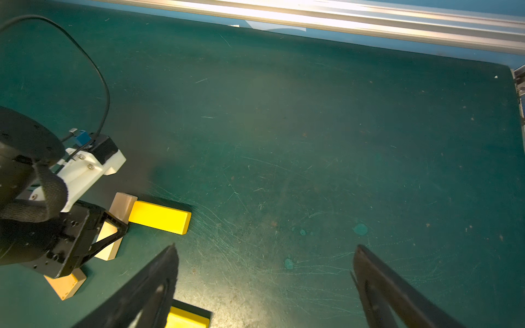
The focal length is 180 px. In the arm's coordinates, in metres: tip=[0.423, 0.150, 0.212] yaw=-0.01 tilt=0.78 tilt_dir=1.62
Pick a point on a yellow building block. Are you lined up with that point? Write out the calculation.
Yellow building block: at (66, 285)
Going straight down, the gripper lands at: (269, 238)
Gap right in the picture ≈ -0.296 m
Gap up in the picture ≈ -0.064 m
Picture right, in the arm's axes = (cos(yaw), sin(yaw)) = (cos(-0.01), sin(-0.01)) = (1.000, -0.010)
Picture up, in the arm's axes = (-sin(yaw), cos(yaw)) = (0.010, 1.000)
Move = gap right × picture right + gap up × picture up = -0.296 × (1.000, -0.010) + (-0.064) × (0.010, 1.000) = (-0.297, -0.061) m
Target = tip + move = (0.423, 0.150) + (-0.297, -0.061) = (0.126, 0.089) m
Distance to move = √((-0.297)² + (-0.061)²) = 0.303 m
Lined up (within 0.02 m)? 0.303 ≥ 0.02, so no
